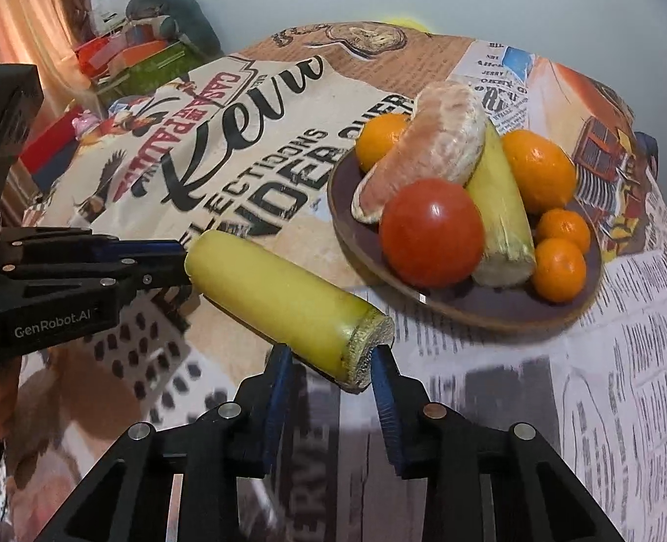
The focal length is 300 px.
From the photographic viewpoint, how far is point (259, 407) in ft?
0.261

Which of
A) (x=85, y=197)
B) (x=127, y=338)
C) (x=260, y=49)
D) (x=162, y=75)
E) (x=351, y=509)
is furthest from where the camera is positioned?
(x=162, y=75)

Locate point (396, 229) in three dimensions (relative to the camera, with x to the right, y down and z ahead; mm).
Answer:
(26, -17, 124)

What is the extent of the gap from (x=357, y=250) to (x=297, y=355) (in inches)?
2.26

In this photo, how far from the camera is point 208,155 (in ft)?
0.829

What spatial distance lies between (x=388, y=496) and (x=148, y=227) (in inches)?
9.48

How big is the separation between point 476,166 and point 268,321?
0.131 metres

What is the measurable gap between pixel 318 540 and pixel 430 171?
177 millimetres

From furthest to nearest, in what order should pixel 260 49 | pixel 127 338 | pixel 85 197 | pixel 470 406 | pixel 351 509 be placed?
pixel 260 49 → pixel 85 197 → pixel 127 338 → pixel 470 406 → pixel 351 509

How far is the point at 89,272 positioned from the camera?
0.093m

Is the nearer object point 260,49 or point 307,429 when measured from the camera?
point 307,429

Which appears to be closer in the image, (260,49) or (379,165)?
(379,165)

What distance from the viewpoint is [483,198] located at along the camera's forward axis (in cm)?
13.4

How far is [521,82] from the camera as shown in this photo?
0.288 m

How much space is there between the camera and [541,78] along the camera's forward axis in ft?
0.931

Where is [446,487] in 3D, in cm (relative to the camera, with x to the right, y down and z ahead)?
(2.4, 4.6, 4.9)

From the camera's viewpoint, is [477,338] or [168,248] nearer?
[477,338]

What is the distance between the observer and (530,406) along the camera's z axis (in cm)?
11.4

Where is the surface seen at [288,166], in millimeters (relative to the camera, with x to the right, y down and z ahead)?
(-35, -82, 227)

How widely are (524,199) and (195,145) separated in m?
0.276

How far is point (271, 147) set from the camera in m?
0.256

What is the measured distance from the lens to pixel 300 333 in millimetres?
120

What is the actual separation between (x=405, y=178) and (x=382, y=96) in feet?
0.740
